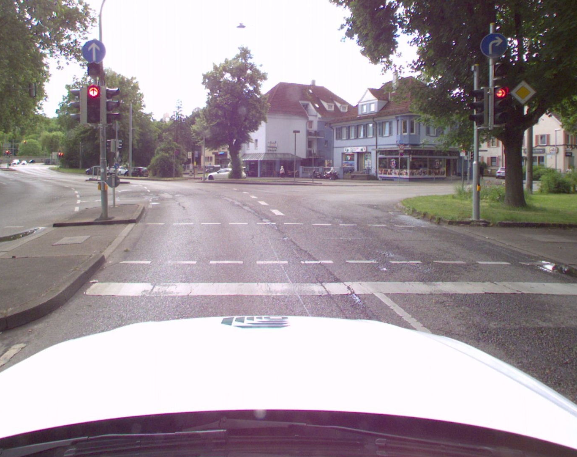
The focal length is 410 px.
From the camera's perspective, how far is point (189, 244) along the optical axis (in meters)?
7.64

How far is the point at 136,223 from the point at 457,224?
805cm

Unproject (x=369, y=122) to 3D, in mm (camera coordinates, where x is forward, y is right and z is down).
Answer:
(48318, 9428, -12448)

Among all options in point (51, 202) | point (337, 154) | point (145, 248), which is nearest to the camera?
point (145, 248)

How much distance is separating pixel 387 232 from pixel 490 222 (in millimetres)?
3259

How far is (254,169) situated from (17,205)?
48.7m

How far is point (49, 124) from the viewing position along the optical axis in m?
49.3

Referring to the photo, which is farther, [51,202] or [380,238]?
[51,202]

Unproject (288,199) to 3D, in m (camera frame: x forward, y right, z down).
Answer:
(17.61, -0.09, -1.24)

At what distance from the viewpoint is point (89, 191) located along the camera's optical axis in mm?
21998

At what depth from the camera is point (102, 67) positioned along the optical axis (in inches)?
380

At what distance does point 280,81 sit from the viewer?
61.1m

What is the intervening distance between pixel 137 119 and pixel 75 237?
66401 millimetres

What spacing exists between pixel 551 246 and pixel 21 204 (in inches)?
675

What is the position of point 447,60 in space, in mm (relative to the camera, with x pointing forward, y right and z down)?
(14385, 5596, -5880)

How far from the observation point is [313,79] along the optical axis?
64.4 m

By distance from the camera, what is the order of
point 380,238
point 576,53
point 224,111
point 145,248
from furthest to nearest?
point 224,111
point 576,53
point 380,238
point 145,248

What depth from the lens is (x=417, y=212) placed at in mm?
13045

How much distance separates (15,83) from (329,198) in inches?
1102

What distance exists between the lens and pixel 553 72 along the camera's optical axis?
12.7m

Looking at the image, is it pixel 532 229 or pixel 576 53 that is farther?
pixel 576 53

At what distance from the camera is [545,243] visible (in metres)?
8.64
